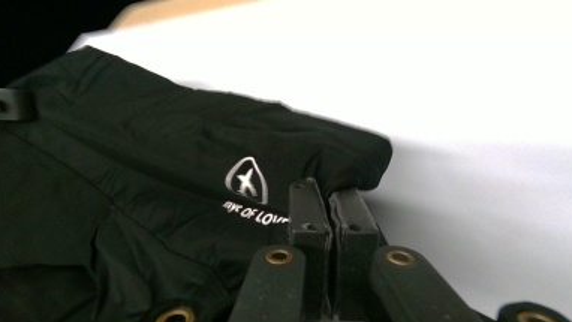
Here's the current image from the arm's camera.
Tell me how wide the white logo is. 1.7 cm.
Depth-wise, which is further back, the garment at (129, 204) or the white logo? The garment.
